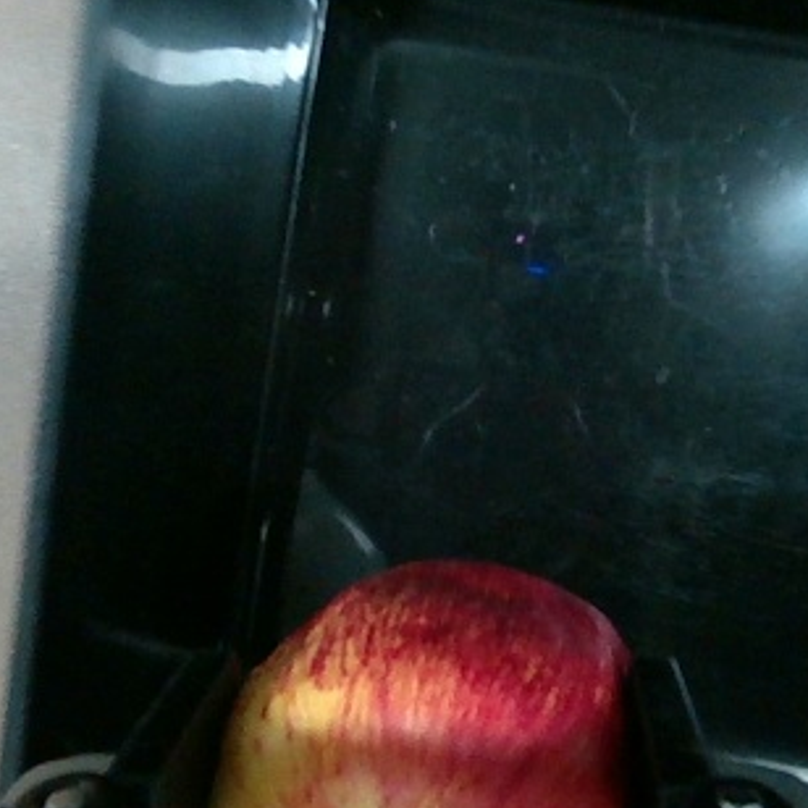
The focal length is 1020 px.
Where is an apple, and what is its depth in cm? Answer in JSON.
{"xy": [423, 801], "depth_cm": 12.6}
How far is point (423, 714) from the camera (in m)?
0.129
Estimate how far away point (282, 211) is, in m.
0.245
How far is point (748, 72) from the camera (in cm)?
23.9
